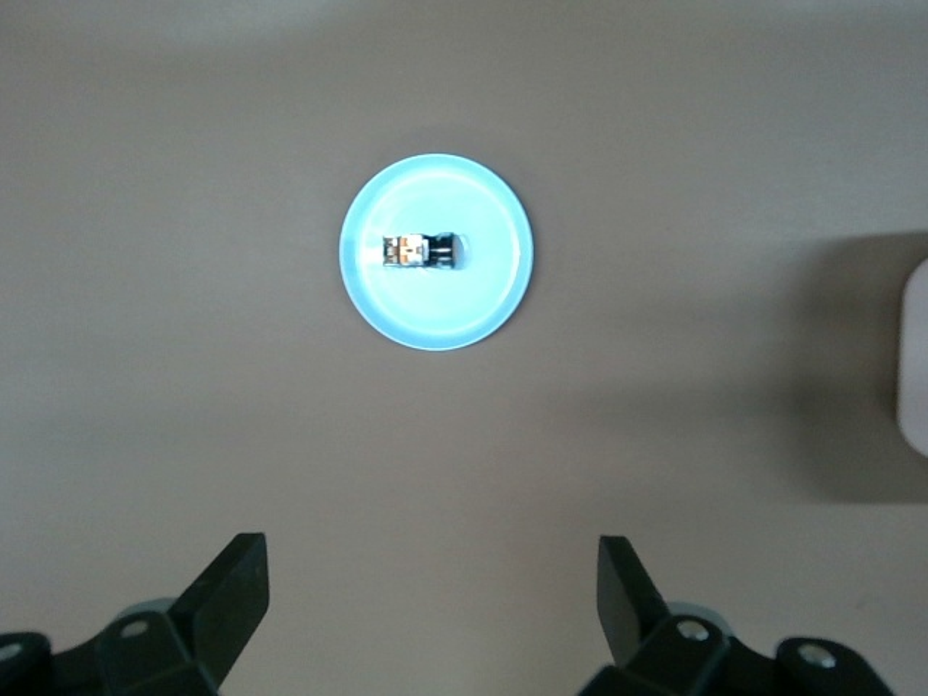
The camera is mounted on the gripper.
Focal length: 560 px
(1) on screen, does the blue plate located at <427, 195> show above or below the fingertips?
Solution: In the camera image, the blue plate located at <427, 195> is above the fingertips.
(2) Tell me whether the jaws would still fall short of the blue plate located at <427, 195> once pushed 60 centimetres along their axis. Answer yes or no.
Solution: No
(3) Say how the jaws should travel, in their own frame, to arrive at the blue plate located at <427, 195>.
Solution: It's 3.0 centimetres left, 18.2 centimetres up and 39.4 centimetres forward.
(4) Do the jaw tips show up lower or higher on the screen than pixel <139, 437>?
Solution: The jaw tips are lower in the picture.
